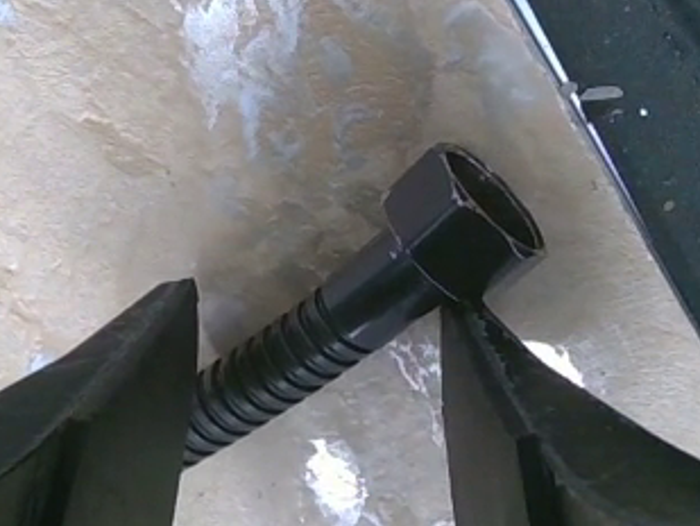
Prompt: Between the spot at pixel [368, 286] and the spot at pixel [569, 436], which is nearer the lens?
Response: spot at pixel [569, 436]

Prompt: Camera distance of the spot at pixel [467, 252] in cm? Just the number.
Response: 13.0

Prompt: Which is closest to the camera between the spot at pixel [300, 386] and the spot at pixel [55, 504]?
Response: spot at pixel [55, 504]

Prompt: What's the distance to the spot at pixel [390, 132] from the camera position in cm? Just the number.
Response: 14.2

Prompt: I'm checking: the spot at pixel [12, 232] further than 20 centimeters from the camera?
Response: no

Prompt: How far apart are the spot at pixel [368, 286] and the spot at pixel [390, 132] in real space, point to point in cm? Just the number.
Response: 2.5

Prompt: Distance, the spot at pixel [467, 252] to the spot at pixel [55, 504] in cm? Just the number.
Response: 6.8

